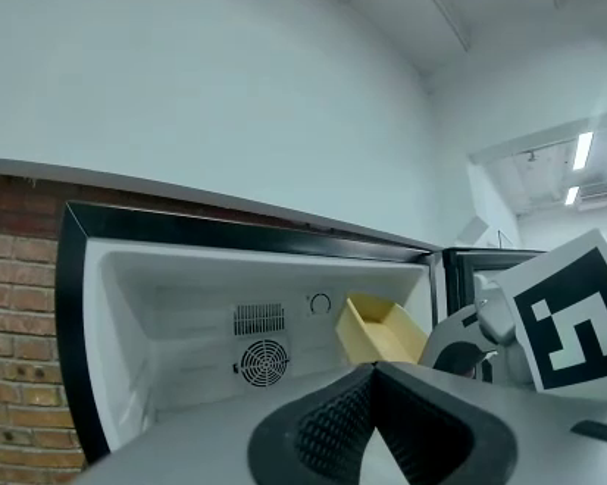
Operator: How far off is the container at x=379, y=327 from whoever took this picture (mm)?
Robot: Looks like 253 mm.
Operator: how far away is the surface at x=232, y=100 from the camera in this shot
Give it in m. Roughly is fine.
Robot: It's about 0.68 m away.
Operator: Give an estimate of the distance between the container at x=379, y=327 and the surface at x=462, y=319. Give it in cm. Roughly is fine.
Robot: Somewhere around 13 cm.
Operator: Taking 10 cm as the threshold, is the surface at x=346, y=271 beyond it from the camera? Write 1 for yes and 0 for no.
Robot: 1
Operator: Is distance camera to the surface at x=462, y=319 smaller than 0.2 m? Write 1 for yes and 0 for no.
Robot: 1
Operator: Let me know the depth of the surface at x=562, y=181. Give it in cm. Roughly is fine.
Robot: The camera is 235 cm from the surface at x=562, y=181.
